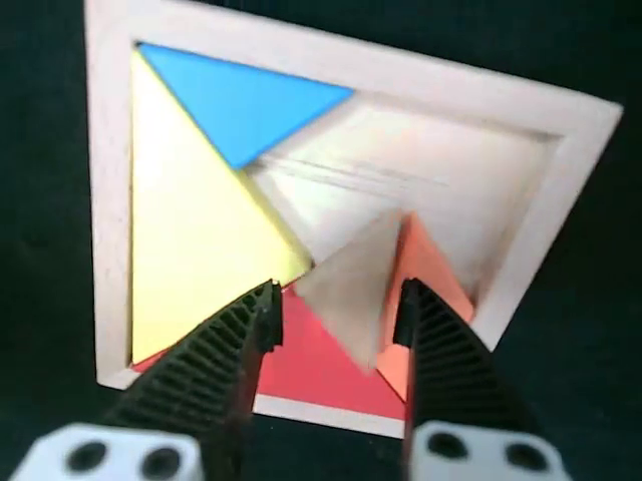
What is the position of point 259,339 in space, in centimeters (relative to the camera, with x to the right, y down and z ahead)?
(-1.4, 2.6, 11.3)

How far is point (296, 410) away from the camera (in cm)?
16.2

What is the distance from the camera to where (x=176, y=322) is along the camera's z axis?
0.478 ft

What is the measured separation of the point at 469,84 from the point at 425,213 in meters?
0.035

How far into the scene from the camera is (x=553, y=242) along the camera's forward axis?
0.131m

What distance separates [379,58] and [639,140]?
7.0 cm

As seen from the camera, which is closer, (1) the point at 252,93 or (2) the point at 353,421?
(1) the point at 252,93

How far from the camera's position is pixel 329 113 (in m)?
0.114

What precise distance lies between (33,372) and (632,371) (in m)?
0.210

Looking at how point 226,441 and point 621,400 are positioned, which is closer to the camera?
point 226,441

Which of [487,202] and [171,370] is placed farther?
[487,202]

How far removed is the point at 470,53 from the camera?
10.8 centimetres

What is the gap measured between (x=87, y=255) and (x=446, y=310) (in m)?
0.106

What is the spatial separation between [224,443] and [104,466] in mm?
20

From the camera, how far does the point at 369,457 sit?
178 mm

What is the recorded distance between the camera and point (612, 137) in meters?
0.116

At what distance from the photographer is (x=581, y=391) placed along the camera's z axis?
15.8cm

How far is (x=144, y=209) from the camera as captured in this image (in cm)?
12.7

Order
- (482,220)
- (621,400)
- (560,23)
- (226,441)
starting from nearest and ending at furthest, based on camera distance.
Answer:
(226,441), (560,23), (482,220), (621,400)

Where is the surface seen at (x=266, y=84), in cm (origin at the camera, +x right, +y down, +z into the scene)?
(-1.2, -3.6, 10.9)

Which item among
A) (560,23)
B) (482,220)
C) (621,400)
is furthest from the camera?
(621,400)

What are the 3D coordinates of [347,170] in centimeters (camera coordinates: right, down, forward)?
(0.9, -1.7, 12.1)

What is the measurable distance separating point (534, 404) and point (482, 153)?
0.098m
